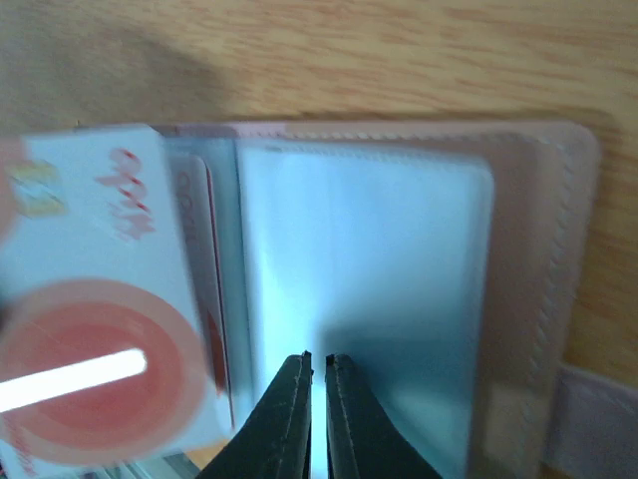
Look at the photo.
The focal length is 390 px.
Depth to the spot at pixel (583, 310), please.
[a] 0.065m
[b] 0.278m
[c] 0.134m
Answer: a
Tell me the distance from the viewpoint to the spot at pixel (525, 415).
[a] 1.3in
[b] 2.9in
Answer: b
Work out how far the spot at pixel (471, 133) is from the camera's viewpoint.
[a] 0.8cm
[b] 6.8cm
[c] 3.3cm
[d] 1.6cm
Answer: b
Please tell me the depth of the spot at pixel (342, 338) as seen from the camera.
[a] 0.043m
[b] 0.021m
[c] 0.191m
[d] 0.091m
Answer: d
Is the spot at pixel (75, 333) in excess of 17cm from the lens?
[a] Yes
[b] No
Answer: b
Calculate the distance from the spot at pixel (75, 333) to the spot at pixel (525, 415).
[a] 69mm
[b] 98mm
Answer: b
